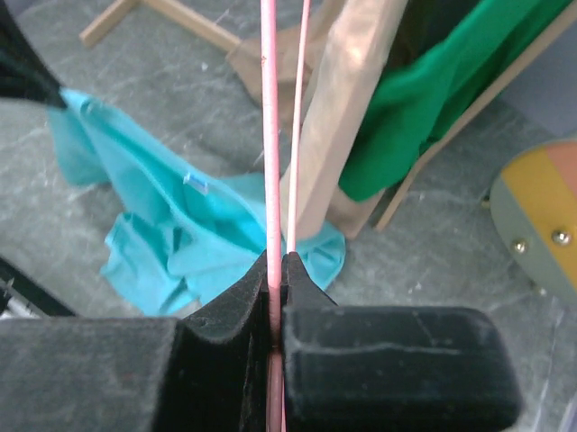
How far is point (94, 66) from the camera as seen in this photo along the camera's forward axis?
1.994 ft

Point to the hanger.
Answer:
(269,136)

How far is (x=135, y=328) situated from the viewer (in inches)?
1.52

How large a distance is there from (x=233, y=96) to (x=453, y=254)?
1.485 feet

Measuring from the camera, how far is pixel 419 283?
1.804ft

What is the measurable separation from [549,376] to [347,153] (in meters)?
0.521

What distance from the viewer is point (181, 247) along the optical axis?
513mm

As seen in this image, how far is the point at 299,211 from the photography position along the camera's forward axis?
0.991ft

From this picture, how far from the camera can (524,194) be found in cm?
47.8

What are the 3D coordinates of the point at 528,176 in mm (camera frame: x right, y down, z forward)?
(306, -48, 461)

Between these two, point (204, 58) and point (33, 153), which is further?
point (204, 58)

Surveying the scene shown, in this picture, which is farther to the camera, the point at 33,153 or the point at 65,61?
the point at 65,61

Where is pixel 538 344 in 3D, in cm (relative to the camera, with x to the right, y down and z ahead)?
(37.4, 20.1, 53.9)

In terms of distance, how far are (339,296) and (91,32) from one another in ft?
1.994

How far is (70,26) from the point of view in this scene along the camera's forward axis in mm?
625

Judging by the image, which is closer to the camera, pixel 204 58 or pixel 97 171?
pixel 97 171

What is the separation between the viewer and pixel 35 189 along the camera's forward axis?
54.3 centimetres

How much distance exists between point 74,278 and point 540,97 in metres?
0.806
